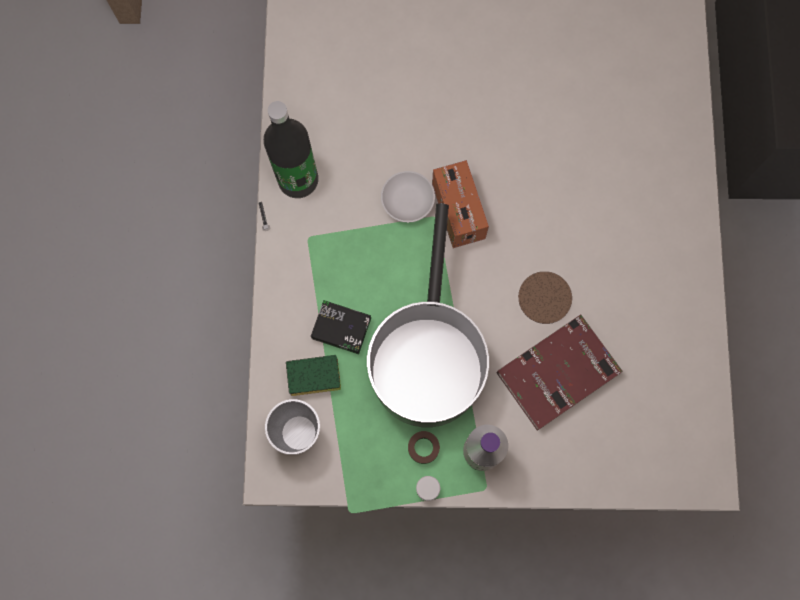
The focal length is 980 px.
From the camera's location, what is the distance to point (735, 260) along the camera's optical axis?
2460mm

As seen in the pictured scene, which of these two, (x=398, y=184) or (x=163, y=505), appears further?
(x=163, y=505)

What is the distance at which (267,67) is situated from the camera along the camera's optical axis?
1862 millimetres

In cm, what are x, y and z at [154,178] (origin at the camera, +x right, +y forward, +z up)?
(-63.2, 252.1, 31.3)

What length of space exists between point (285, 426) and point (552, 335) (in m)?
0.491

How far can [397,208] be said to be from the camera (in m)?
1.789

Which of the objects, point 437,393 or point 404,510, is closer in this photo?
point 437,393

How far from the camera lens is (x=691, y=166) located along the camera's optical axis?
1.810 m

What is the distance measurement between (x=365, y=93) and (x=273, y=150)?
12.38 inches

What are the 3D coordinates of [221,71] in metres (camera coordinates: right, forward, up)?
(-0.472, 2.590, 0.604)

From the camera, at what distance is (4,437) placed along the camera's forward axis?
2367 mm

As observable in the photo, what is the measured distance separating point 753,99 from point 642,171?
0.686 metres

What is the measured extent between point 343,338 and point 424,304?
0.167 metres

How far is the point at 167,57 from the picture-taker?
2.601m

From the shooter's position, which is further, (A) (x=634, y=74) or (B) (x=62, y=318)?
(B) (x=62, y=318)

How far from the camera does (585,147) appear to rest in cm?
182.0

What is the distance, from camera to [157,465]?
7.708 feet
